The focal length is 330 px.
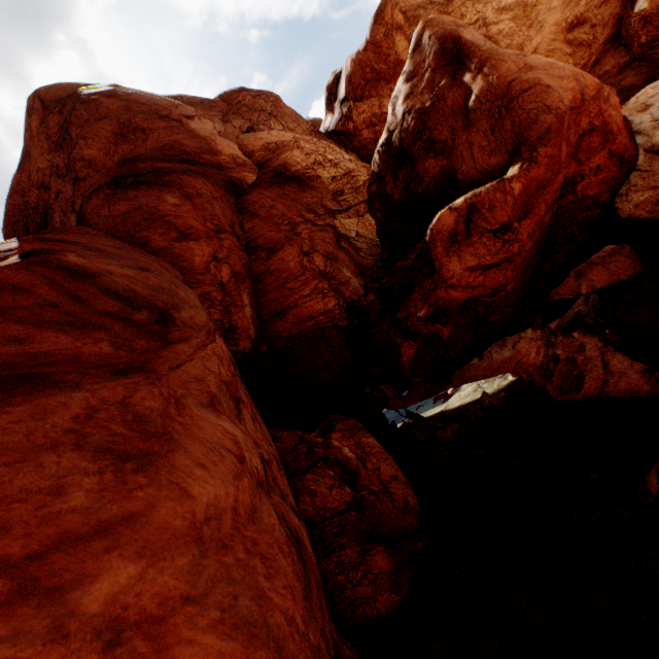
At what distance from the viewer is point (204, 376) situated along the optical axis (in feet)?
32.5

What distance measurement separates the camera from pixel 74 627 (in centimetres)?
485

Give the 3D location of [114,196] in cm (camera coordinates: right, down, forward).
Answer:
(-1011, -628, 1552)

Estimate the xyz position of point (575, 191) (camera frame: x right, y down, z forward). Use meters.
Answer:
(9.30, -5.24, 12.48)

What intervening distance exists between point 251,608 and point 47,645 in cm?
296

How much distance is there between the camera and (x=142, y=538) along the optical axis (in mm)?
5766

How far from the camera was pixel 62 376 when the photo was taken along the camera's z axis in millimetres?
7324

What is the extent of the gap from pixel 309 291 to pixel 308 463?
845cm

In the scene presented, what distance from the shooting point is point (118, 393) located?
764 centimetres

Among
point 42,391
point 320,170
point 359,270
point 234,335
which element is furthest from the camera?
point 320,170

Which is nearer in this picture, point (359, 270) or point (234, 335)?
point (234, 335)

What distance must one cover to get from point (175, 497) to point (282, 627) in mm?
3141

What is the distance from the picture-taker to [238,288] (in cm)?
1673

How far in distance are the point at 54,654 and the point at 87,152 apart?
21.0 m

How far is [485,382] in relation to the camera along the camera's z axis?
4394 centimetres

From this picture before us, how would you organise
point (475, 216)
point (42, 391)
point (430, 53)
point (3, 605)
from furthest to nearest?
point (430, 53)
point (475, 216)
point (42, 391)
point (3, 605)

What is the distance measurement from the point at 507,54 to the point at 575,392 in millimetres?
13161

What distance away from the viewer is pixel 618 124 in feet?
39.7

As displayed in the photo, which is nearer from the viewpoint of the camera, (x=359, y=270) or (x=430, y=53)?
(x=430, y=53)

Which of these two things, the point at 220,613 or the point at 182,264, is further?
the point at 182,264

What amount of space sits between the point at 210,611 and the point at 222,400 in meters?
5.20

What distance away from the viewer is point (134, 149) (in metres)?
17.4

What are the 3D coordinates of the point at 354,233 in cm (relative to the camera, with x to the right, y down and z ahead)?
(158, -604, 2069)
